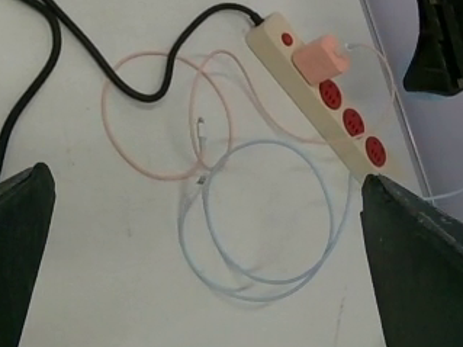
Does the pink plug at column 320, row 58 have a width above 0.02 metres? Format: JSON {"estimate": true}
Along the camera's axes, how far is it from the beige power strip at column 275, row 41 to the pink plug at column 320, row 58 in each of left/right, up/down and forward/back? Report lengths in m. Positive means right and down and forward. Format: JSON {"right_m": 0.046, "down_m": 0.020, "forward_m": -0.014}
